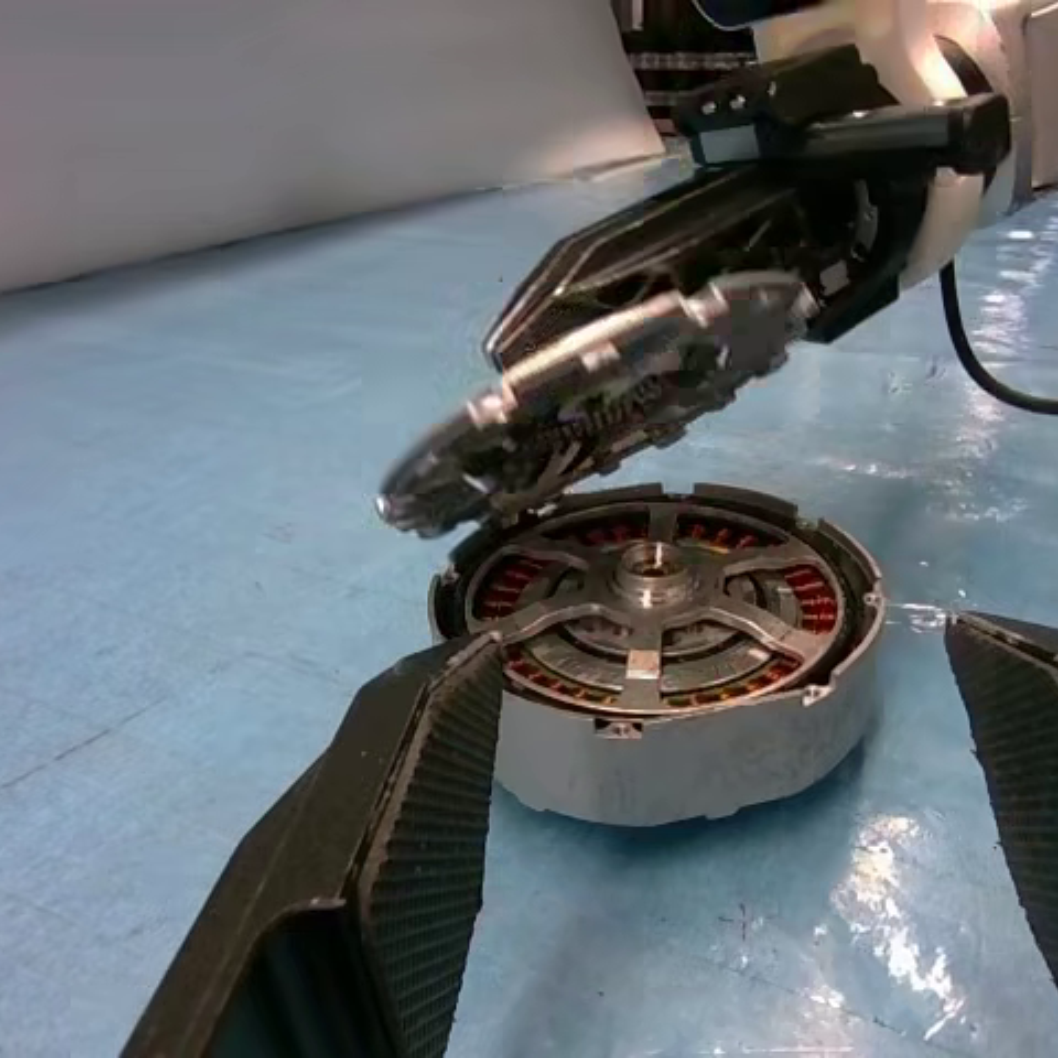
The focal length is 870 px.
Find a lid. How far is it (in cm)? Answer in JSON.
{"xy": [622, 384], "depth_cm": 14.4}
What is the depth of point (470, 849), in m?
0.089
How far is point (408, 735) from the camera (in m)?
0.078
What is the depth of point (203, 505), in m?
0.282
